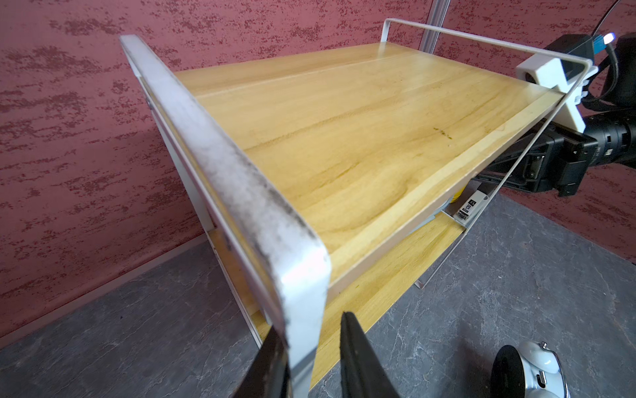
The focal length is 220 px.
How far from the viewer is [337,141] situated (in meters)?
0.126

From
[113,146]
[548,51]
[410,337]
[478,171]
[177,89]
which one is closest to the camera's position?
[177,89]

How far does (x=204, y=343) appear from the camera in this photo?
339 mm

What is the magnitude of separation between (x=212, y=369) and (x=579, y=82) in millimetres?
508

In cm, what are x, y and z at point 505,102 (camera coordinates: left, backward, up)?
(-15.2, -17.8, 7.1)

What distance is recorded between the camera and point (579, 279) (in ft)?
1.496

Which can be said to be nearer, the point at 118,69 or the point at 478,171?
the point at 478,171

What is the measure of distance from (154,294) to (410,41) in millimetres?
837

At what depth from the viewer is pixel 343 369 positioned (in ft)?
0.267

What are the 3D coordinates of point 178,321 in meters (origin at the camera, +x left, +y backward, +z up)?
(0.220, -0.358, -0.187)

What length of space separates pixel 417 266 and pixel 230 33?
0.404 m

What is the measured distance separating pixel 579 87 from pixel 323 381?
436 millimetres

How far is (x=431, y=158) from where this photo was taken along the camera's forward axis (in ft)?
0.396

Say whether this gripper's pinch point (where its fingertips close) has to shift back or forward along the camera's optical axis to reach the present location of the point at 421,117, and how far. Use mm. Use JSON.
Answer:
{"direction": "forward", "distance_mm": 57}

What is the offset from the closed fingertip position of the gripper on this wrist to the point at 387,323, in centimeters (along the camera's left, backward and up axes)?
(-12.1, -28.0, -14.9)

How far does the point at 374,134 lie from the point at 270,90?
0.086 metres

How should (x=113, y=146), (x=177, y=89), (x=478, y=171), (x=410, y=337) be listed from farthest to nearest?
(x=410, y=337), (x=113, y=146), (x=478, y=171), (x=177, y=89)

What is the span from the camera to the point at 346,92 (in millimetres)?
174

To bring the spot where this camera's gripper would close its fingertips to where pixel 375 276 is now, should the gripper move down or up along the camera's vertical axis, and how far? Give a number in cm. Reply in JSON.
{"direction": "down", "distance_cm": 3.5}

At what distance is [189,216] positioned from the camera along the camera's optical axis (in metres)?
0.459

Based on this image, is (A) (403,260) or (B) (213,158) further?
(A) (403,260)

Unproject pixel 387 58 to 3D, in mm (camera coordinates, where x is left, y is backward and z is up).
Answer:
(-79, -245, 143)

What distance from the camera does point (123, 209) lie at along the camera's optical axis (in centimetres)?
36.8

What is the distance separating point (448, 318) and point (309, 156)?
16.49 inches

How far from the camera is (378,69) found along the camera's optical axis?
0.711 ft

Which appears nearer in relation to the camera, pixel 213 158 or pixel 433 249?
pixel 213 158

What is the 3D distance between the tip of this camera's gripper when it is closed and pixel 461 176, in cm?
9.7
